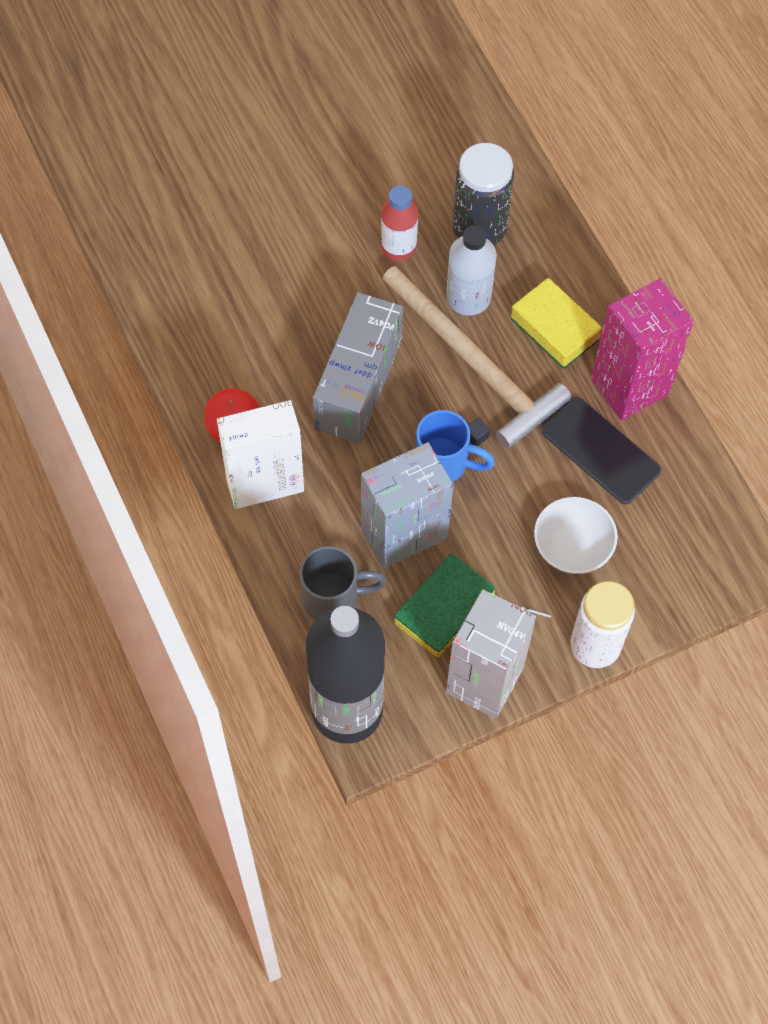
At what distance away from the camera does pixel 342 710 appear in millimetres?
2078

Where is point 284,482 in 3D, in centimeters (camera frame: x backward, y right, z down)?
(-229.3, -12.6, -3.7)

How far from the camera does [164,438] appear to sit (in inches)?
130.12

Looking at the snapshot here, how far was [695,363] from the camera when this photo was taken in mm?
3380

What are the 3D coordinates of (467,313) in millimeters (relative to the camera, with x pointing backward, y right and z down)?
(-2440, 113, -268)

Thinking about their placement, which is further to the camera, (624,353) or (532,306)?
(532,306)

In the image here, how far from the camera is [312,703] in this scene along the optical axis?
7.014 ft

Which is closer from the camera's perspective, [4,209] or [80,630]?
[80,630]

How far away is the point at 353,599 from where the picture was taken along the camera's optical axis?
2234 millimetres

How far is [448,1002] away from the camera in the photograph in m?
2.897

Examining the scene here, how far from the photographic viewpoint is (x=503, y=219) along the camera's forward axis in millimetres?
2439

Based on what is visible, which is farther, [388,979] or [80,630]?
[80,630]

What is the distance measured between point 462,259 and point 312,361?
245 mm

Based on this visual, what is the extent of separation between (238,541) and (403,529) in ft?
0.761

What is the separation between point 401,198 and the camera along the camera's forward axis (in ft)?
7.791

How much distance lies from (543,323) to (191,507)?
1.044 m

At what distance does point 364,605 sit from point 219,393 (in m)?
0.333
